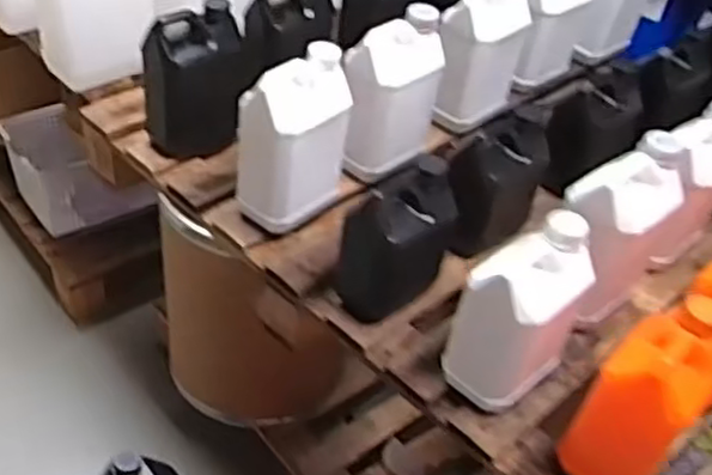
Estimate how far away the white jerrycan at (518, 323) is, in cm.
100.6
